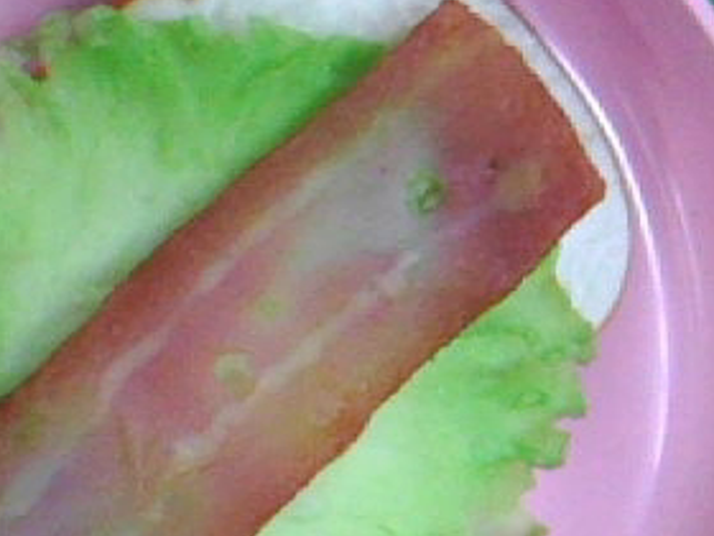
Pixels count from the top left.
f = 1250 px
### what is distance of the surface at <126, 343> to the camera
Approx. 19.1 cm

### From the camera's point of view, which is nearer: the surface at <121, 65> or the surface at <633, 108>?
The surface at <121, 65>

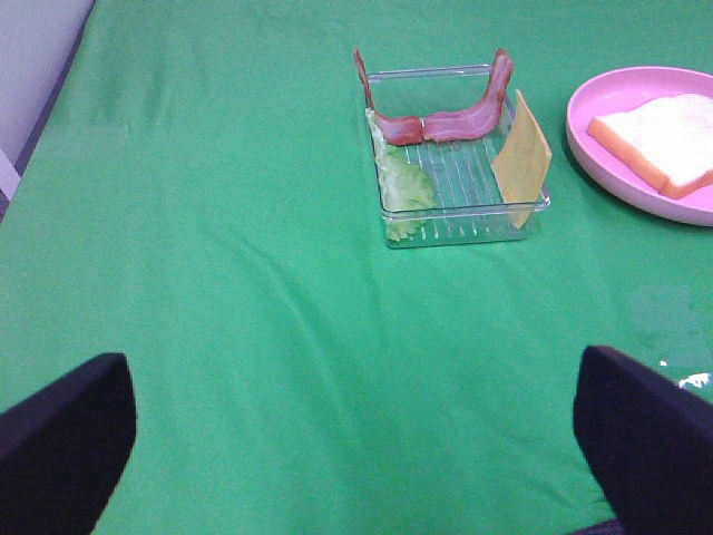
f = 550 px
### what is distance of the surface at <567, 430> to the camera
Approx. 36.2 cm

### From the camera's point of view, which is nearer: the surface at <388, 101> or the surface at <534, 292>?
The surface at <534, 292>

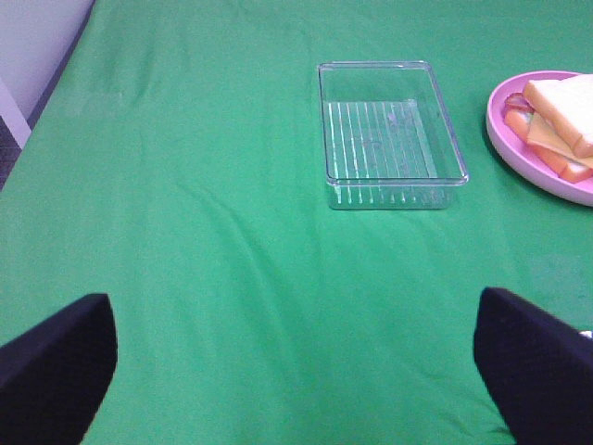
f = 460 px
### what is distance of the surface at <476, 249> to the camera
Approx. 43.3 cm

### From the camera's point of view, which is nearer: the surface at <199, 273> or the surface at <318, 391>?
The surface at <318, 391>

